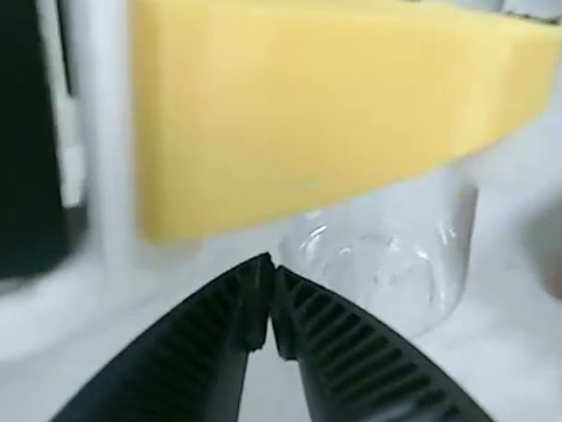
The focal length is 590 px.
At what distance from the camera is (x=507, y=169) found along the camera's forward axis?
0.338 metres

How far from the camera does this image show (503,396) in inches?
8.46

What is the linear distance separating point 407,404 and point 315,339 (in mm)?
21

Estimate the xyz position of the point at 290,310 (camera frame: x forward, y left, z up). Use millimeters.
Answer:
(117, -2, -20)

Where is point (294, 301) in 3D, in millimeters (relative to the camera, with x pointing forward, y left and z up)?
(119, -3, -18)

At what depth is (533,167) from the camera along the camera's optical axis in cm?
33.8

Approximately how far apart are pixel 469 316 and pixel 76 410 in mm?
193

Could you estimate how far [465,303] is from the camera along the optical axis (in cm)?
25.3

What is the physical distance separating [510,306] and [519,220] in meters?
0.066

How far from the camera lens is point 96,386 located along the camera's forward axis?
9.5cm

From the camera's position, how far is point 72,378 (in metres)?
0.237

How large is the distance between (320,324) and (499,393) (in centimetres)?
13.8

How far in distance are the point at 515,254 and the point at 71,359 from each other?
0.203m

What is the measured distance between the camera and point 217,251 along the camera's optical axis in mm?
281

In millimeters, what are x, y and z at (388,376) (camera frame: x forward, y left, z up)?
(97, -18, -28)

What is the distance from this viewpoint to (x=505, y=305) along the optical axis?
0.250 metres

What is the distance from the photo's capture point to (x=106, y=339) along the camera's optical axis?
0.252 meters
